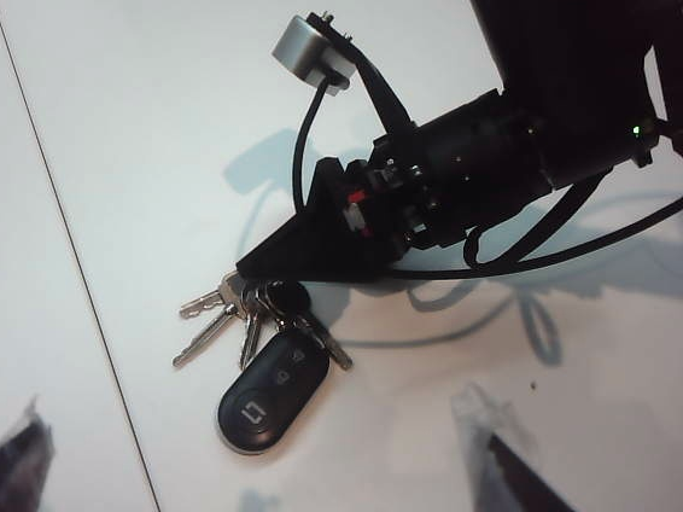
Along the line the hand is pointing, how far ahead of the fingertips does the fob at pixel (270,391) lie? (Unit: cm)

13.3

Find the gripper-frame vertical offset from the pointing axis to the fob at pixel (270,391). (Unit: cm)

down by 12.6

